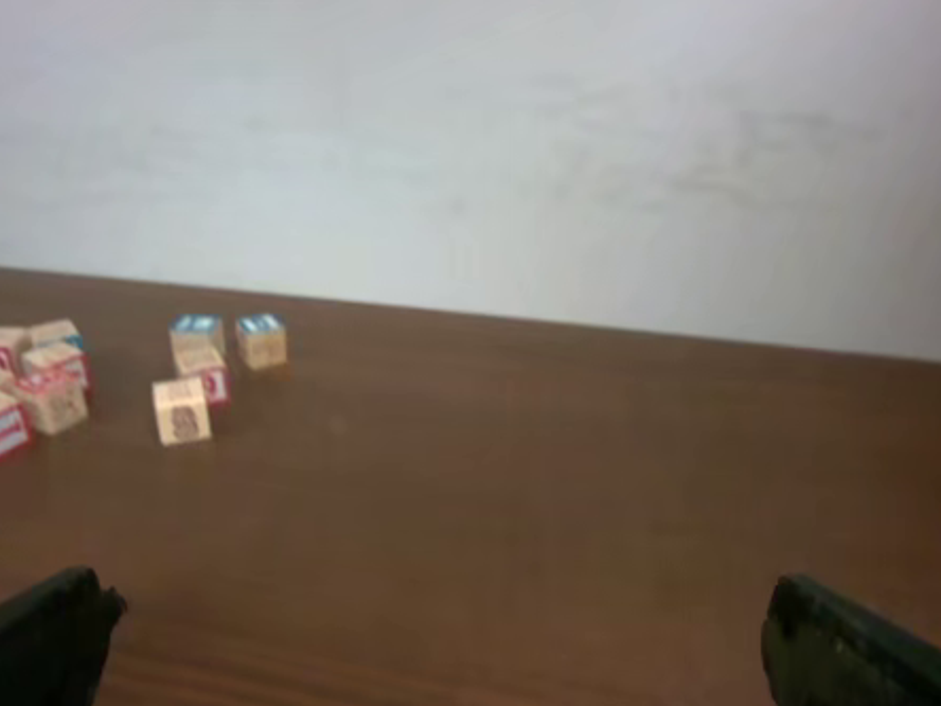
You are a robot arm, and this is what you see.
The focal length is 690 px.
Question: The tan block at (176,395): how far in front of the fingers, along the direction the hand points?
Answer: 31.2 cm

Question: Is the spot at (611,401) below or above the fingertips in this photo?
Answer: above

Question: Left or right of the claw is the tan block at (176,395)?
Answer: left

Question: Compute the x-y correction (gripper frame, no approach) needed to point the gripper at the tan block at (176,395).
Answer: left by 16.4 cm; down by 13.3 cm

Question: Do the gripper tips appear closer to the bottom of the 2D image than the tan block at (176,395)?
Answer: yes

